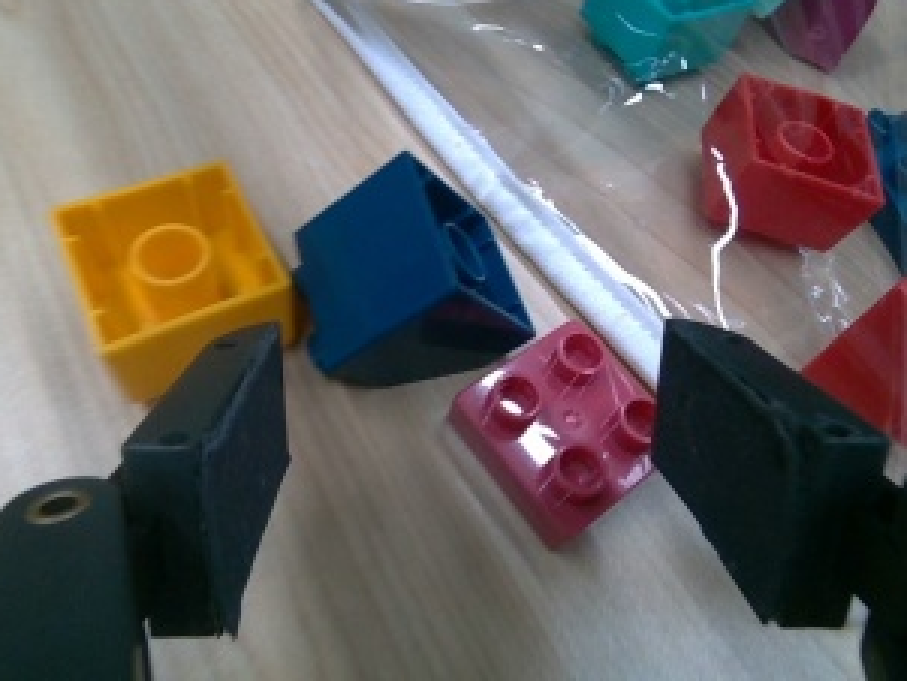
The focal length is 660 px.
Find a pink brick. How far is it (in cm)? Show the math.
Location: (558, 429)
Opposite edges: (510, 360), (619, 497)
Size in pixels = sqrt((619 - 510)**2 + (497 - 360)**2) = 175 px
True size ~ 3.0 cm
Depth = focal length * true size / size in pixels = 660 * 3.0 / 175 = 11.3 cm
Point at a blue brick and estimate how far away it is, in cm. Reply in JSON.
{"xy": [405, 266], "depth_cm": 11.3}
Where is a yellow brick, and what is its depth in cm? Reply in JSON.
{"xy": [176, 272], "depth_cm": 11.7}
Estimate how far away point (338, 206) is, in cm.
12.2
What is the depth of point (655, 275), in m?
0.150
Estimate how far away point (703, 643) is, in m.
0.110
